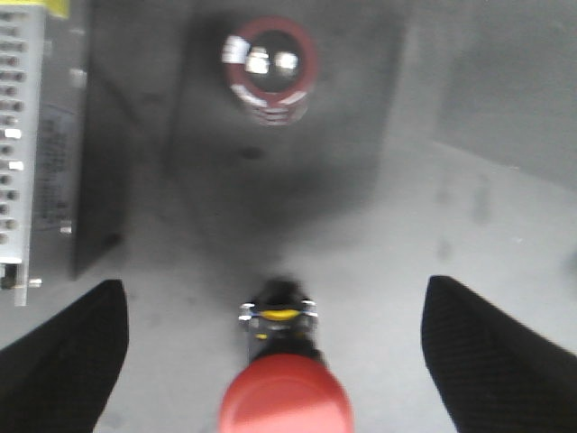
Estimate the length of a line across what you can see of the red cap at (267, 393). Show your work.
Real size ≈ 3.4 cm
Edges: (225, 393), (344, 393)
Apparent size = 344 - 225 = 119 px
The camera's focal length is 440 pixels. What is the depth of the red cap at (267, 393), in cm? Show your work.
Depth = focal length × real size / apparent size = 440 × 3.4 / 119 = 12.6 cm
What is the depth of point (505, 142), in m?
0.205
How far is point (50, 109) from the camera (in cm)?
17.8
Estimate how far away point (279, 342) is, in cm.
15.9
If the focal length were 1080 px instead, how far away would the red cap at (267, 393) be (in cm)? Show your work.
Depth = focal length × real size / apparent size = 1080 × 3.4 / 119 = 30.9 cm
